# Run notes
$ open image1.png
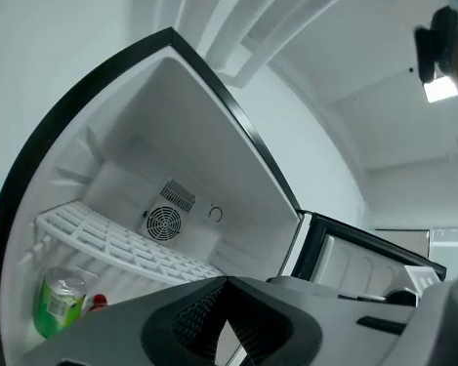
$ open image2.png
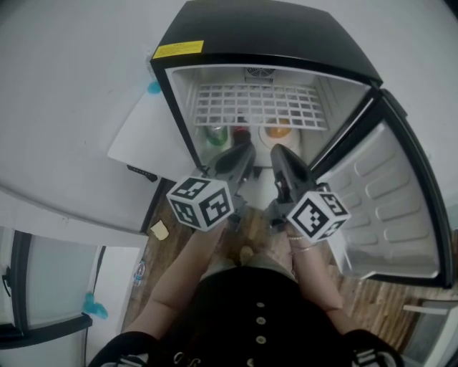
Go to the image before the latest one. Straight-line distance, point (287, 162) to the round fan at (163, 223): 0.868 metres.
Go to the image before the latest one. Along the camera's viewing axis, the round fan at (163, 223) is 0.314 metres out.
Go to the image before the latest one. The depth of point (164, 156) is 0.319 metres.
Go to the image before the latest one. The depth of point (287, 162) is 0.952 metres.
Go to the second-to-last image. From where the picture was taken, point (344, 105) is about 1.452 metres away.
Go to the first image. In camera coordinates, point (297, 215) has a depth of 0.301 metres.
